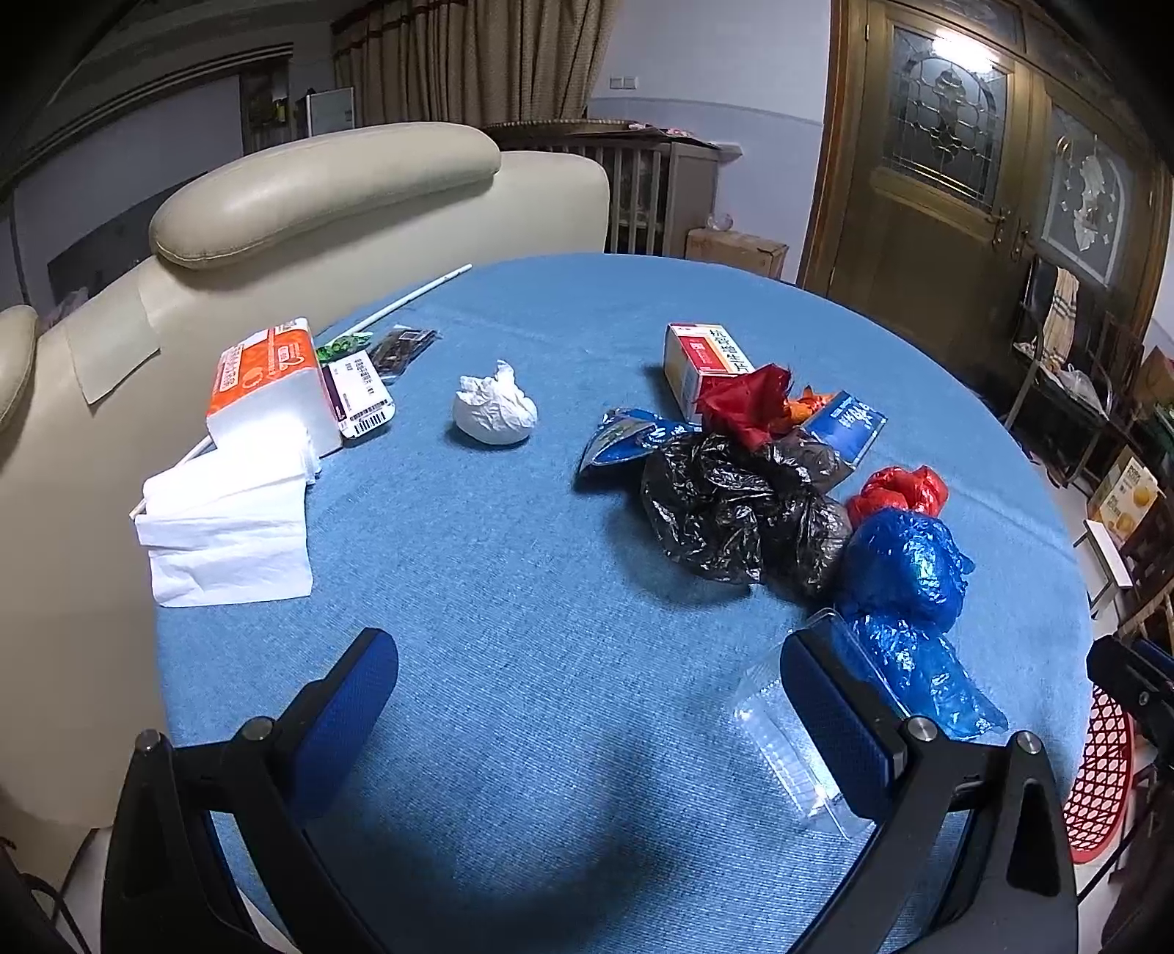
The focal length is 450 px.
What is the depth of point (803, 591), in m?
0.219
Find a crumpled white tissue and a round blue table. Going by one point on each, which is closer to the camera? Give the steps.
Crumpled white tissue: pixel (494, 408), depth ≈ 27.5 cm
Round blue table: pixel (558, 602), depth ≈ 21.7 cm
Compare the depths: 21.7 < 27.5
Closer to the camera: round blue table
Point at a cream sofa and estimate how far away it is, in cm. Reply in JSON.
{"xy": [323, 199], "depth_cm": 36.5}
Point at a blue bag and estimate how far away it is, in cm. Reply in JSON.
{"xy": [907, 573], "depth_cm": 15.8}
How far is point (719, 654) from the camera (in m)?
0.197
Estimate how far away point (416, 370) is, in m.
0.377
